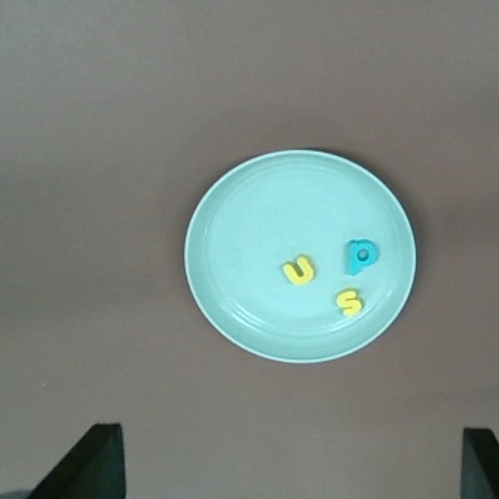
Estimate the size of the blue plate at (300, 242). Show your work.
True size ≈ 19.6 cm
Edges: (186, 256), (415, 256)
Size in pixels = 415 − 186 = 229 px
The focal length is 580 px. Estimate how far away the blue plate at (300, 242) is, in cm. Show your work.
Depth = focal length × true size / size in pixels = 580 × 19.6 / 229 = 49.6 cm
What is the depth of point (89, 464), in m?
0.128
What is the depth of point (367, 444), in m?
0.593
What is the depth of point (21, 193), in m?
0.497
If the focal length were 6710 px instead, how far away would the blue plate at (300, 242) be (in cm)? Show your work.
Depth = focal length × true size / size in pixels = 6710 × 19.6 / 229 = 574.3 cm
